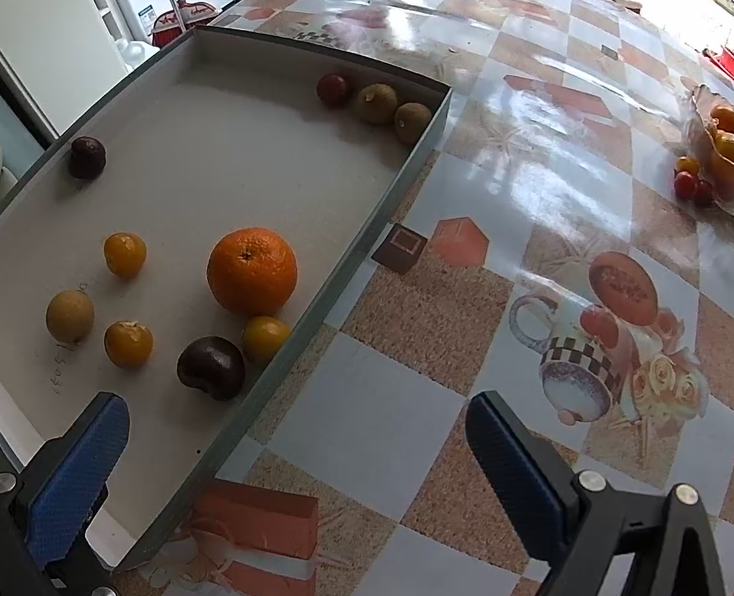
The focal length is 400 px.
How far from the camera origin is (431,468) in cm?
16.1

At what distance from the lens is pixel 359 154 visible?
22.5 centimetres

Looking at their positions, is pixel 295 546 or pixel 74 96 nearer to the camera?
pixel 295 546

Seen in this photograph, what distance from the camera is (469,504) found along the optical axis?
0.15 meters

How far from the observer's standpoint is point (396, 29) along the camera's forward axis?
0.29 m

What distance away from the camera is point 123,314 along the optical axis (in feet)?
0.58

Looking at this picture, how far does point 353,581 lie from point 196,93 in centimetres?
31.7

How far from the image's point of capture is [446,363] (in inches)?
7.12

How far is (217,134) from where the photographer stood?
9.11 inches

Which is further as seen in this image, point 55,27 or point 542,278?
point 55,27

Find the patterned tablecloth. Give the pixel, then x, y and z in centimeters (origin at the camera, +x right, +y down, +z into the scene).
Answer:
[502, 161], at (8.7, -8.3, 23.1)

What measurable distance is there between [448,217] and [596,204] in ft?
0.34

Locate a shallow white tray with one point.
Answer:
(150, 476)

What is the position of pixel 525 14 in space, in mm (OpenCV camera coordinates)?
(183, -288, 321)

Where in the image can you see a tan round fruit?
[68,315]

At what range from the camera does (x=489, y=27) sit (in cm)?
30.3

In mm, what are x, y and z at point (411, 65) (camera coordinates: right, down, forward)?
(41, -175, 270)

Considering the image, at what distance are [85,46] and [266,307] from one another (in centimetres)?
94.5

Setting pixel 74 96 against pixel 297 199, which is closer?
pixel 297 199

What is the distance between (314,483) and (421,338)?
0.08m
